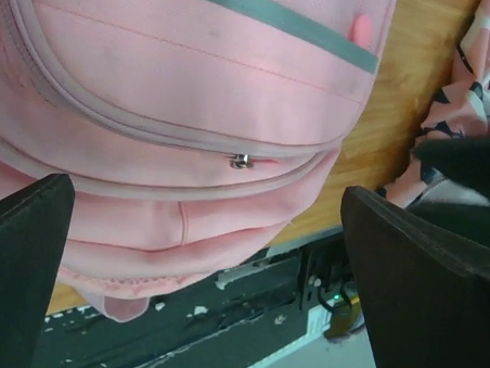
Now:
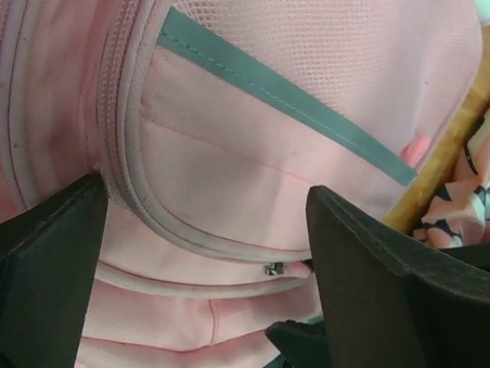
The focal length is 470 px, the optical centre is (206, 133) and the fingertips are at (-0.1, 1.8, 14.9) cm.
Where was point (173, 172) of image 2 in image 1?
[86, 53]
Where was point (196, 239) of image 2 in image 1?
[134, 122]
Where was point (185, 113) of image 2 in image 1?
out of view
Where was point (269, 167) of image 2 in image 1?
[190, 49]
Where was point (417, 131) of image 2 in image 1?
[358, 12]
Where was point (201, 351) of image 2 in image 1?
[171, 249]
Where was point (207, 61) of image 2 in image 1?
out of view
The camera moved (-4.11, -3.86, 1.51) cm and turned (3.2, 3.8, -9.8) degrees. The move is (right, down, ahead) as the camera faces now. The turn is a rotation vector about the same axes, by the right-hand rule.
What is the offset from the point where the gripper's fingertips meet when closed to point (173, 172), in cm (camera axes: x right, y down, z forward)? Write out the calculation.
Same point in image 1: (86, 53)
Lens distortion: small
Without the rotation = (86, 53) rotated by (-3.2, -3.8, 9.8) degrees = (67, 56)
Parallax in y = 56 − 172 = -116 px
Pixels from centre = 56 − 133 = -77 px
Depth = (focal length × move down − pixels from centre × move ahead) ÷ parallax = (470 × (-3.86) − (-77) × 1.51) ÷ (-116) = (-1814.2 − (-116.27)) ÷ (-116) = -1697.93 ÷ (-116) = 14.6 cm
Right of the camera = (x − centre x) × depth ÷ focal length = (173 − 206) × 14.6 ÷ 470 = -1.0 cm
Down from the camera = (y − centre y) × depth ÷ focal length = (172 − 133) × 14.6 ÷ 470 = 1.2 cm
Offset = (right, down, depth) − fingertips = (-1.0, 1.2, 14.6) − (-0.1, 1.8, 14.9) = (-0.9, -0.6, -0.3) cm
Between the fingers? yes
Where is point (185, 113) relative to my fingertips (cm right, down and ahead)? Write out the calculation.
Same point in image 1: out of view, so can't triangulate
Estimated depth ≈ 13.5 cm
Right of the camera = (x − centre x) × depth ÷ focal length = (185 − 206) × 13.5 ÷ 470 = -0.6 cm
Down from the camera = (y − centre y) × depth ÷ focal length = (113 − 133) × 13.5 ÷ 470 = -0.6 cm
Offset = (right, down, depth) − fingertips = (-0.6, -0.6, 13.5) − (-0.1, 1.8, 14.9) = (-0.5, -2.4, -1.4) cm
Between the fingers? no
